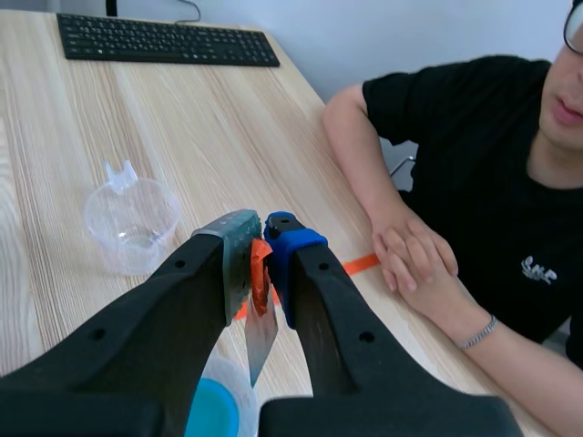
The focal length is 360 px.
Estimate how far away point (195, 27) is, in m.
0.754
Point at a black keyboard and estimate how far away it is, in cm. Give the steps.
Position in the image: (92, 38)
Edges: (61, 36), (274, 54)
Size in the image = √((274 - 61)² + (54 - 36)²) = 214 px
True size ≈ 40.9 cm
Distance from the camera = focal length · true size / size in the image = 360 · 40.9 / 214 = 68.8 cm
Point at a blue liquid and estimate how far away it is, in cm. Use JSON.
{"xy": [213, 418], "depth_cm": 34.5}
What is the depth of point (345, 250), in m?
0.548
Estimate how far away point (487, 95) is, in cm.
53.0
